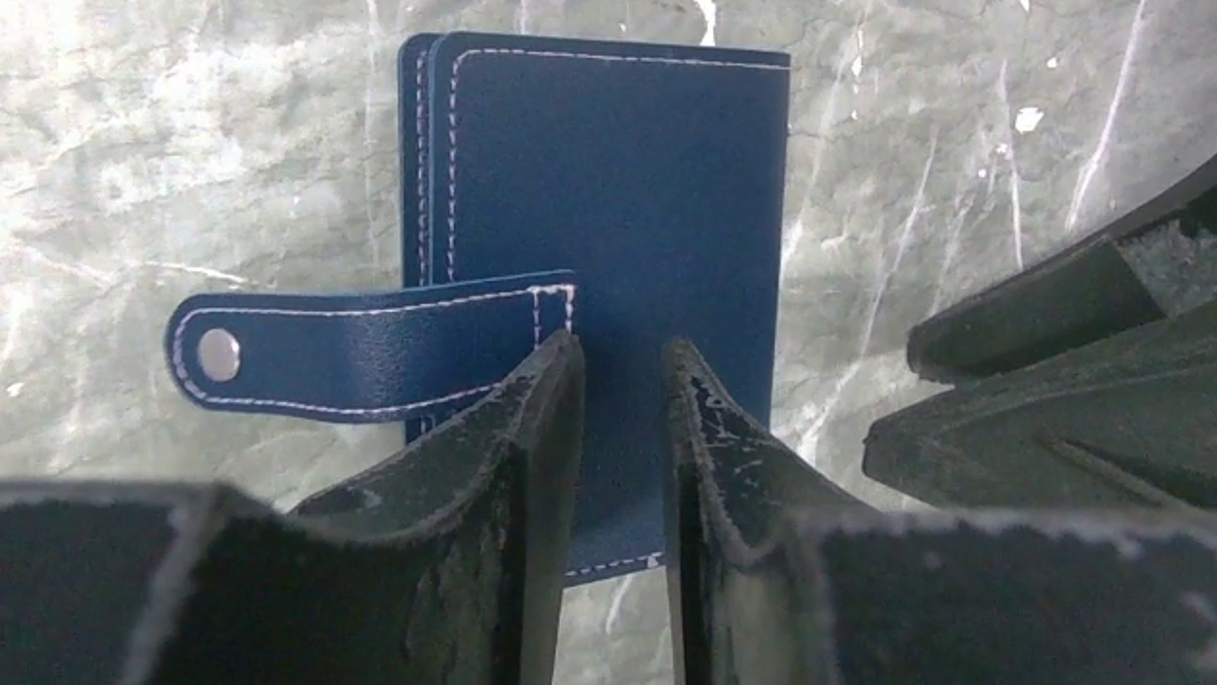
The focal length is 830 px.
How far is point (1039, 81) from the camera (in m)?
0.207
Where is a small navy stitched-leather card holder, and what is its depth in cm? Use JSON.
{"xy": [591, 149], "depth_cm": 15.0}
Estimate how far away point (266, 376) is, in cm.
13.6
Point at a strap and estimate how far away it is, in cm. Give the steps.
Pixel: (387, 356)
Endpoints: (369, 295), (377, 420)
Span in the image = √((377 - 369)² + (420 - 295)²) = 125 px
Physical span ≈ 2.1 cm
Depth = focal length · physical span / span in the image = 830 · 2.1 / 125 = 13.9 cm
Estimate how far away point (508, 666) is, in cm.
8.5
